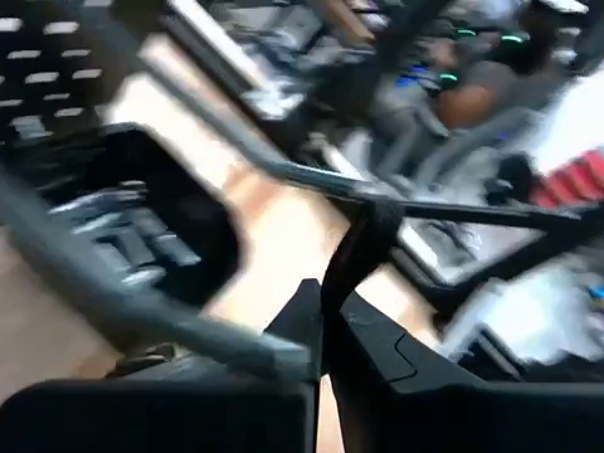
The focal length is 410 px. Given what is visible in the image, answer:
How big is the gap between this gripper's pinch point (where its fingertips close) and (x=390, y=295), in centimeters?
50.5

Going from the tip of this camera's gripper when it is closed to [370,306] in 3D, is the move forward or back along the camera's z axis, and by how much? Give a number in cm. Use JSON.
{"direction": "back", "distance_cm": 2.1}

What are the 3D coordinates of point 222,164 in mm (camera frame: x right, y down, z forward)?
(-96, -74, 485)

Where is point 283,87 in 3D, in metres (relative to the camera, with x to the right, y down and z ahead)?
(-0.031, -0.231, 0.679)

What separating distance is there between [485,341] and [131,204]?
64.1 centimetres

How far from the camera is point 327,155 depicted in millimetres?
662

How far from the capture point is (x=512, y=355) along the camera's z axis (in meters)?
0.741

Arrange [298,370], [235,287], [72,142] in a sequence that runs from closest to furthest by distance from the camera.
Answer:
[298,370] → [72,142] → [235,287]

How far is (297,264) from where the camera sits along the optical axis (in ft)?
1.560

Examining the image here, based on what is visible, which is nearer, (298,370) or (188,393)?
(188,393)

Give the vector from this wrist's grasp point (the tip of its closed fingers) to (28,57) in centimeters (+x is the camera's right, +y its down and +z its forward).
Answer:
(-12.7, -9.4, 6.5)

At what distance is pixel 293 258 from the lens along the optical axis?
1.563 ft

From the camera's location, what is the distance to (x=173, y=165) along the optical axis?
0.260 meters

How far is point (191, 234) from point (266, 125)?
389mm

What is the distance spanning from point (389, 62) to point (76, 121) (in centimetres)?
41.6

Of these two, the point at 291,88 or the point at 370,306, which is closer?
the point at 370,306

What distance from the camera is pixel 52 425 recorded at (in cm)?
3.5

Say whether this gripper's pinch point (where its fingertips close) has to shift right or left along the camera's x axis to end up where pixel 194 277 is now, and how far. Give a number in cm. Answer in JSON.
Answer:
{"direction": "left", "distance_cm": 7.2}

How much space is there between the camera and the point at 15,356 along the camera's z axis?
224 millimetres

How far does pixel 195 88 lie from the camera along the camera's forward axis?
548mm

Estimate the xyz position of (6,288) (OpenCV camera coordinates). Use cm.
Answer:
(-18.0, 3.8, 24.1)

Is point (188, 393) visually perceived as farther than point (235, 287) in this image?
No

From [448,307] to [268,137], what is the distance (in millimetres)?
388

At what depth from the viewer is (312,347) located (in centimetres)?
6.9

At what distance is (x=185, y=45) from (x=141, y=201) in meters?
0.415

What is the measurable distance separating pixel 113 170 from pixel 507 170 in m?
3.686

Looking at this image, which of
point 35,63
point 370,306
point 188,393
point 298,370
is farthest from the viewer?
point 35,63
